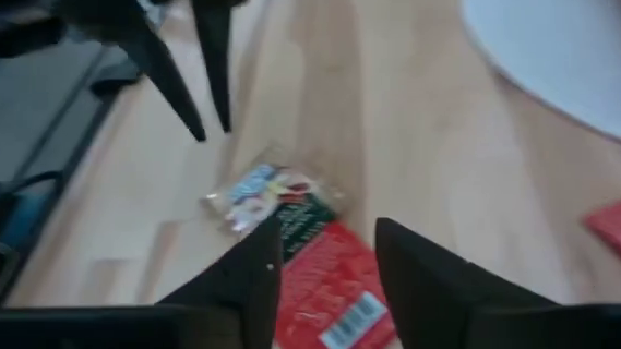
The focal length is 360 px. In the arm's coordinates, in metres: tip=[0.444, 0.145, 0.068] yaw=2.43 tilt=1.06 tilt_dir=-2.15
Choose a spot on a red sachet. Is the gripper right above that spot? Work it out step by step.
Red sachet: at (335, 329)
Spot straight below the gripper: (352, 308)
Error right in the image ~ -0.008 m
Error up in the image ~ -0.009 m
Image right, in the arm's axes = (cos(yaw), sin(yaw)) = (cos(2.43), sin(2.43)) = (-0.757, 0.653)
Image up, in the arm's axes = (-sin(yaw), cos(yaw)) = (-0.653, -0.757)
Move = error right * image right + error up * image up = -0.008 * (-0.757, 0.653) + (-0.009) * (-0.653, -0.757) = (0.012, 0.002) m
Goal = tip + move = (0.444, 0.145) + (0.012, 0.002) = (0.456, 0.147) m
Distance to move = sqrt(0.012**2 + 0.002**2) = 0.012 m
Lined up (within 0.02 m)? 0.012 < 0.02, so yes
